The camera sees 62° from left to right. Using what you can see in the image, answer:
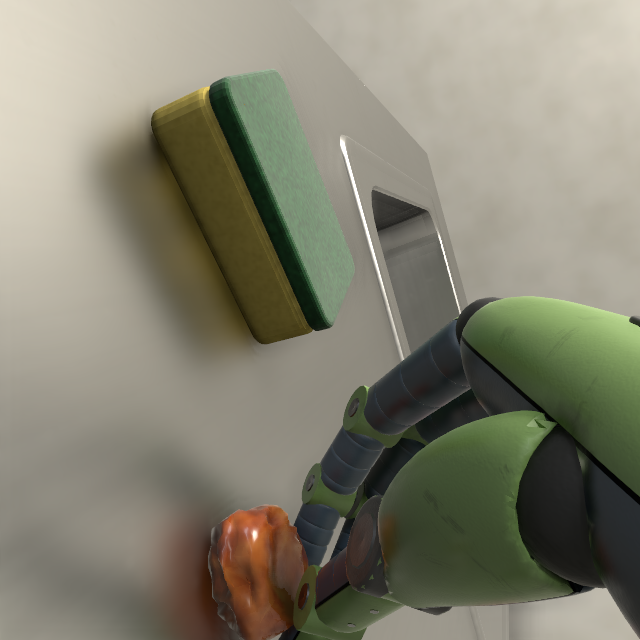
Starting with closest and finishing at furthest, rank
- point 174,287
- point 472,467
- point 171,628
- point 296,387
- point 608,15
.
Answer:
point 472,467 < point 171,628 < point 174,287 < point 296,387 < point 608,15

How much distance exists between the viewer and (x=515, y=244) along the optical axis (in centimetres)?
121.1

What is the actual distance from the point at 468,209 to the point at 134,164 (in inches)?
45.63

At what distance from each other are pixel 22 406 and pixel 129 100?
0.356 feet

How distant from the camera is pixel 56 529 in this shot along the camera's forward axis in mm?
111

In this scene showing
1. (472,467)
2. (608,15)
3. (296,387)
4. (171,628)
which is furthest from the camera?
(608,15)

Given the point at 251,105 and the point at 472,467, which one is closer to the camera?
the point at 472,467

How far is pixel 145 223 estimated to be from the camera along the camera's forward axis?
165 millimetres

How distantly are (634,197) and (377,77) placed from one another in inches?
24.77

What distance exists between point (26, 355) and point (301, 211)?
0.115 m

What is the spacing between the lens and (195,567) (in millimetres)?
147

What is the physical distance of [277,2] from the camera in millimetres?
355

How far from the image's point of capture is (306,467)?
0.740ft

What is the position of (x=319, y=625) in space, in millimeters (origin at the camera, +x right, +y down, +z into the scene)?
(0, 81, 142)

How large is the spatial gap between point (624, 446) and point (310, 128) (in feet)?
1.069

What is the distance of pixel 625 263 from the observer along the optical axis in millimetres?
1145

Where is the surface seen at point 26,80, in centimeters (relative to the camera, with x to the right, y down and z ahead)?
(-7.4, -6.0, 13.4)

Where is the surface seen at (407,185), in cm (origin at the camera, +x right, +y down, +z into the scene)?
(11.2, -17.2, 68.3)

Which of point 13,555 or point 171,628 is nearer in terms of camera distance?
point 13,555

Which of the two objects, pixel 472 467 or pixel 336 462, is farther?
pixel 336 462

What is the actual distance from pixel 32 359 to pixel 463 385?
0.102m

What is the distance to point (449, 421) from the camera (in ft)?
0.537

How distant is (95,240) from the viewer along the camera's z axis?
0.468 feet
